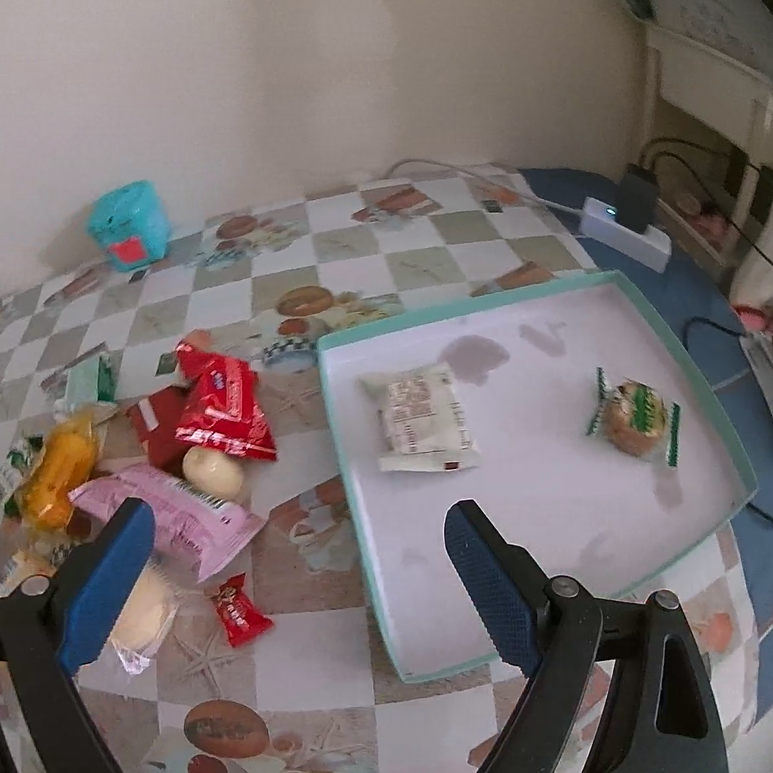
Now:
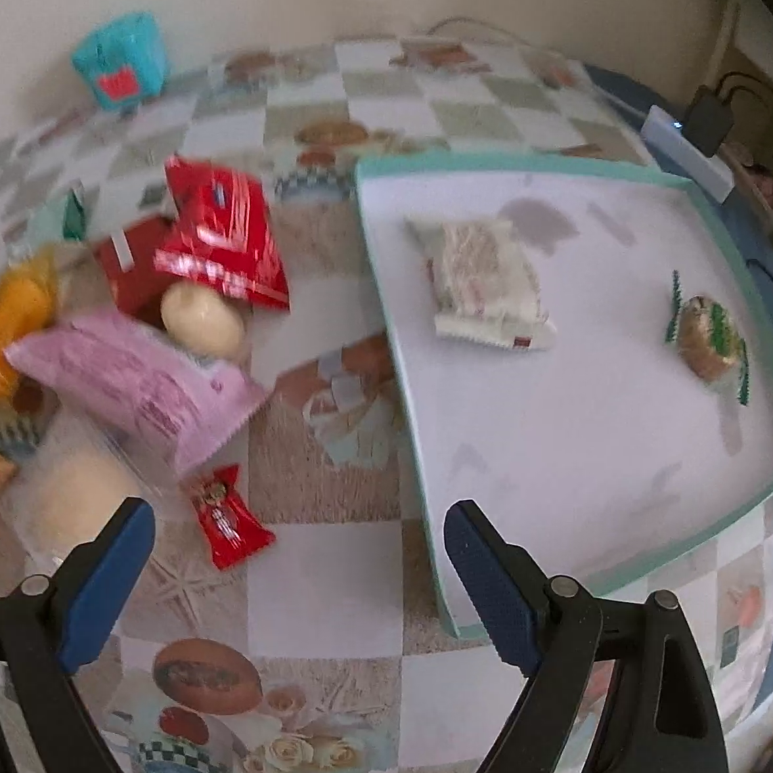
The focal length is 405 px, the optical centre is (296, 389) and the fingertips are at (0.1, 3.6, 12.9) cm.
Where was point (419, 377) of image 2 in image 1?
[372, 503]
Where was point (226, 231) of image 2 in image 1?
[225, 408]
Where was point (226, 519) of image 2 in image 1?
[238, 611]
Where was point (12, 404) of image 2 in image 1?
[65, 529]
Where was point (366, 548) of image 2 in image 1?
[340, 627]
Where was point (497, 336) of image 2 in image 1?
[430, 465]
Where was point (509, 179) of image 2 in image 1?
[447, 325]
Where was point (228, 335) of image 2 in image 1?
[232, 483]
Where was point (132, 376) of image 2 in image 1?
[167, 515]
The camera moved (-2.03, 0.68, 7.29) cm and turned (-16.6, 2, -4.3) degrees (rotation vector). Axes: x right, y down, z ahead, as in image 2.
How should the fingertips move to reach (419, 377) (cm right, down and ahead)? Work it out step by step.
In image 1: (372, 503)
Lens distortion: small
With the camera's turn undone = (372, 503) rotated by (16.6, -2, 4.3) degrees = (351, 387)
Shift in x = 351 - 419 = -68 px
Pixels from centre = 351 - 296 = 55 px
Depth = (focal length * move right - pixels from centre * move ahead) / shift = (405 * (-2.03) - 55 * 7.29) / (-68) = (-822.15 - 400.95) / (-68) = -1223.1 / (-68) = 18.0 cm
Right of the camera ≈ 5.6 cm
Down from the camera ≈ -0.5 cm
From the fingertips = (right, down, depth) - fingertips = (5.6, -0.5, 18.0) - (0.1, 3.6, 12.9) = (5.5, -4.1, 5.1) cm
Would the fingertips close on that exact spot? no
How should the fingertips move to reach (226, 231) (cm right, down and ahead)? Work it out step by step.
In image 1: (225, 408)
Lens distortion: too large to triangulate
Depth by eye ≈ 16.8 cm
Right of the camera ≈ -3.1 cm
Down from the camera ≈ -7.0 cm
From the fingertips = (right, down, depth) - fingertips = (-3.1, -7.0, 16.8) - (0.1, 3.6, 12.9) = (-3.2, -10.6, 3.9) cm
Would the fingertips close on that exact spot? no
